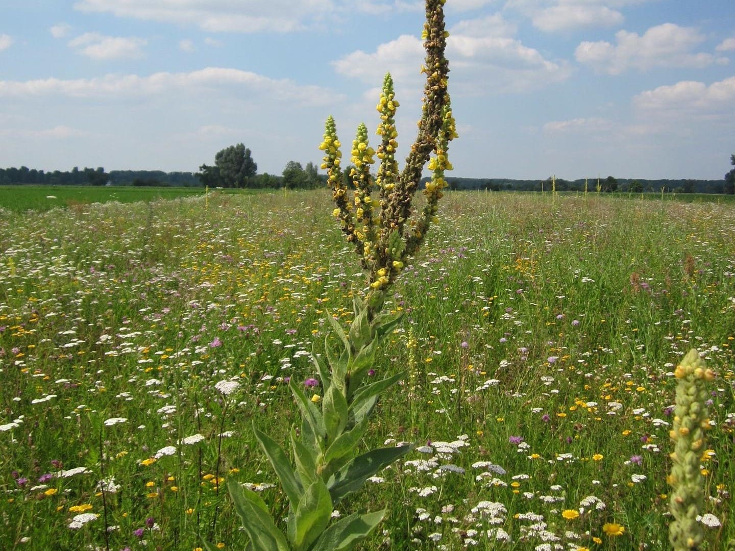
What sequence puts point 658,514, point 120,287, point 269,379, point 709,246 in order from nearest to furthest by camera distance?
1. point 658,514
2. point 269,379
3. point 120,287
4. point 709,246

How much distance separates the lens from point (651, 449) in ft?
10.3

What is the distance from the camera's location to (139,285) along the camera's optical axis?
6.93m

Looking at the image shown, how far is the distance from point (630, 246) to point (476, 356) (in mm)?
5158

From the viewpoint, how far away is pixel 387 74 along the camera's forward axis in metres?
2.00

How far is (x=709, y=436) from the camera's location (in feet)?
10.9

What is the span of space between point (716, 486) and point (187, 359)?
3933 mm

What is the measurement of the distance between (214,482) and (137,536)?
392 mm

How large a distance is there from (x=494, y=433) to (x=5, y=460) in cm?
278

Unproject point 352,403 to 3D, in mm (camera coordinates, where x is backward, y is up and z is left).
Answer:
(-1799, -437, 49)

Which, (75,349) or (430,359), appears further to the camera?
(75,349)

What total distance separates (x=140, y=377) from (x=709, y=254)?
824 cm

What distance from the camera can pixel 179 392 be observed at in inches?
155

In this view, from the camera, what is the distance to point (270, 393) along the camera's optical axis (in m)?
4.00

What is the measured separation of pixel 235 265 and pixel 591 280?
5321 mm

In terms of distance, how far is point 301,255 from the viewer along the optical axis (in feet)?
28.6

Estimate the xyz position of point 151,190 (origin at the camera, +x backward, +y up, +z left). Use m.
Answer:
(-56.06, 9.06, 22.86)

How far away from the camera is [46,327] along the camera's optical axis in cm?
538

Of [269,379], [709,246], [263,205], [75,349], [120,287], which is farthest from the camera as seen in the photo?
[263,205]

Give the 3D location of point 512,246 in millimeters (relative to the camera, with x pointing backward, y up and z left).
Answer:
(-8258, 458, -2259)

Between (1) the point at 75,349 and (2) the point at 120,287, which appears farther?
(2) the point at 120,287

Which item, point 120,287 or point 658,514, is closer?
point 658,514

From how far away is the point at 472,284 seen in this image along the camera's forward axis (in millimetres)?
6758
